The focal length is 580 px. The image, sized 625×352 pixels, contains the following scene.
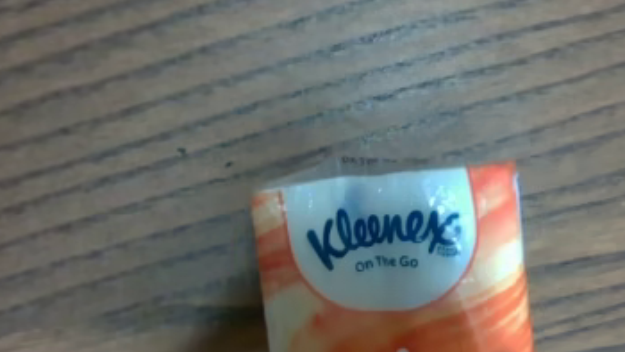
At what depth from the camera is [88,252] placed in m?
0.134

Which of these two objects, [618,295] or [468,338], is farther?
[618,295]

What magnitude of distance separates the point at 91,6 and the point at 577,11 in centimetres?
11.1

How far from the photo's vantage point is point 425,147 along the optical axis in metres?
0.131

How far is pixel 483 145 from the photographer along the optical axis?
131mm

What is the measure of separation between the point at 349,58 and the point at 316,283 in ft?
0.209

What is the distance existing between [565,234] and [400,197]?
0.214 feet

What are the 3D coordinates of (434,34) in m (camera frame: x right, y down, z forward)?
(0.029, -0.033, 0.133)

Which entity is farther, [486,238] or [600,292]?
[600,292]

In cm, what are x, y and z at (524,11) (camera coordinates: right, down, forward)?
(5.0, -3.9, 13.2)

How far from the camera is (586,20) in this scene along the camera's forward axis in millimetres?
131

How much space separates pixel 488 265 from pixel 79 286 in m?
0.093

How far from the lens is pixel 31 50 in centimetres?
13.8

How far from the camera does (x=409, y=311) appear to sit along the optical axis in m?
0.081

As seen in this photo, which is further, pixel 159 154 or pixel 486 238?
pixel 159 154

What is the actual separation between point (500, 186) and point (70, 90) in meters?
0.099

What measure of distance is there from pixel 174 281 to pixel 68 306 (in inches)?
0.90

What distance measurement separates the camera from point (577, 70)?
0.130m

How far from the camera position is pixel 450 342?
0.263 ft

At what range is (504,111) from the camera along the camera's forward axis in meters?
0.131

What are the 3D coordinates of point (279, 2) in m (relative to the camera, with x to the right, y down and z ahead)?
(-0.007, -0.039, 0.135)
